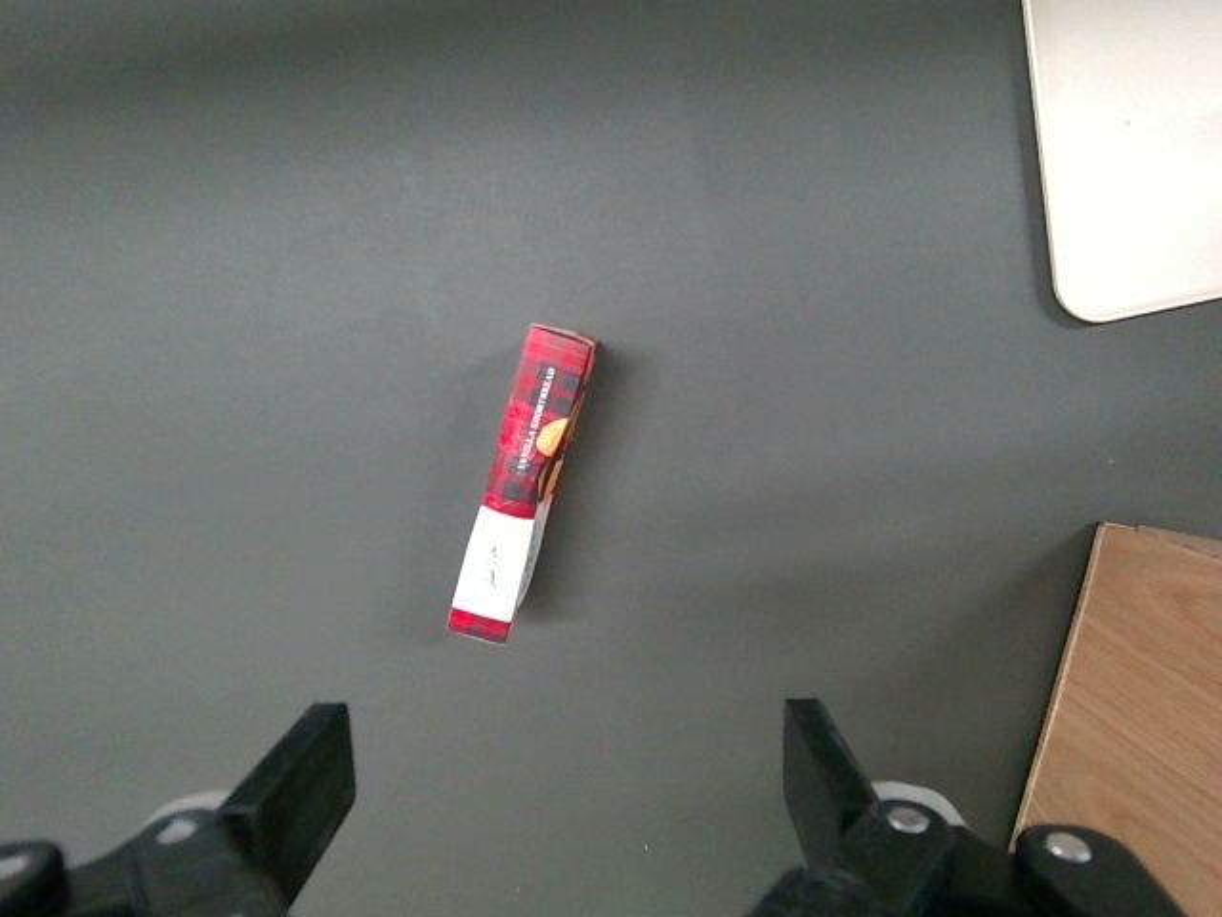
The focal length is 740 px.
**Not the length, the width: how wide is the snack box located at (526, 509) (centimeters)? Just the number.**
4.4

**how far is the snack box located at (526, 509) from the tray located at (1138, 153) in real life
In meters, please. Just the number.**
0.493

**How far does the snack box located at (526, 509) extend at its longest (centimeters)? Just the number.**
22.4

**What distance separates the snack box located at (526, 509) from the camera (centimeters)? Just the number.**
48.2

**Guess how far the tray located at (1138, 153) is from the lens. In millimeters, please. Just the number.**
517

